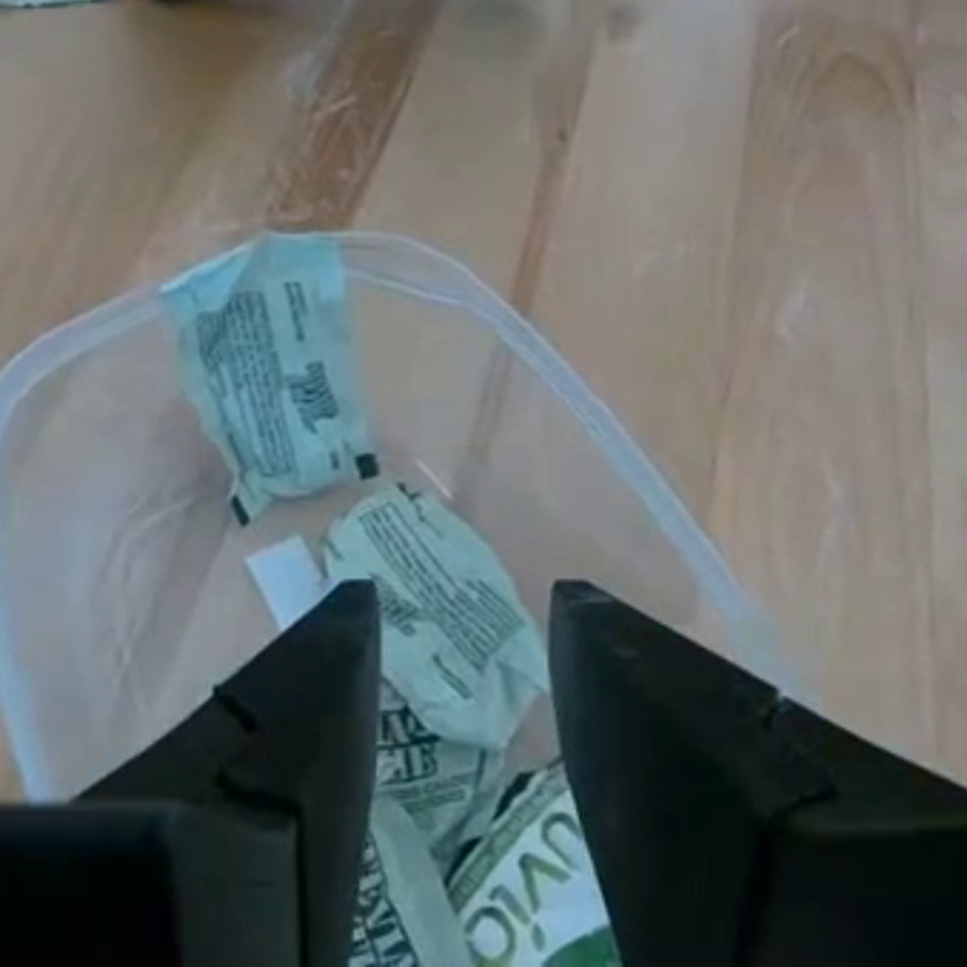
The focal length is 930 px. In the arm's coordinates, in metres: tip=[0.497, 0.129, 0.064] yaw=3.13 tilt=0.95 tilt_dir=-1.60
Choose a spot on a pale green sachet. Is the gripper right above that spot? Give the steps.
Pale green sachet: at (463, 640)
Where the gripper would land: (425, 754)
Offset right in the image ~ 0.007 m
Offset up in the image ~ 0.018 m
Image right, in the arm's axes = (cos(yaw), sin(yaw)) = (cos(3.13), sin(3.13)) = (-1.000, 0.012)
Image up, in the arm's axes = (-sin(yaw), cos(yaw)) = (-0.012, -1.000)
Move = offset right * image right + offset up * image up = 0.007 * (-1.000, 0.012) + 0.018 * (-0.012, -1.000) = (-0.007, -0.018) m
Goal = tip + move = (0.497, 0.129) + (-0.007, -0.018) = (0.490, 0.111) m
Length of the move = sqrt((-0.007)**2 + (-0.018)**2) = 0.019 m
Lined up (within 0.02 m)? 0.019 < 0.02, so yes
